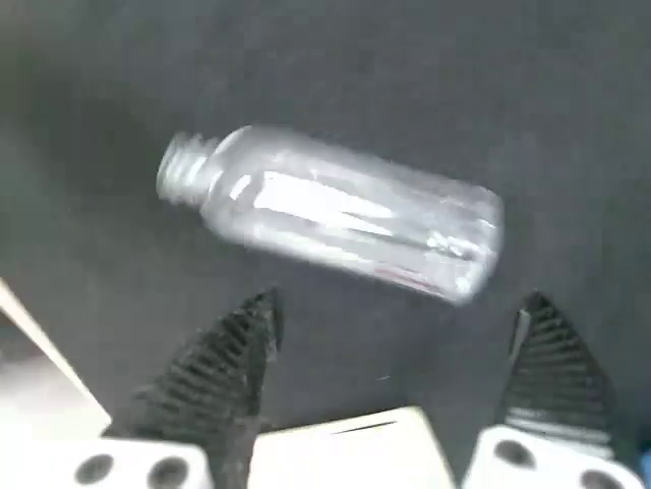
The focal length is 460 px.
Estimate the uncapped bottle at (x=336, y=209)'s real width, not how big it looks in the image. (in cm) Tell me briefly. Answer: The width across the uncapped bottle at (x=336, y=209) works out to 5.0 cm.
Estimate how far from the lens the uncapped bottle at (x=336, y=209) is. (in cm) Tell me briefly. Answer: From the viewpoint of this photo, the uncapped bottle at (x=336, y=209) is 18.4 cm away.
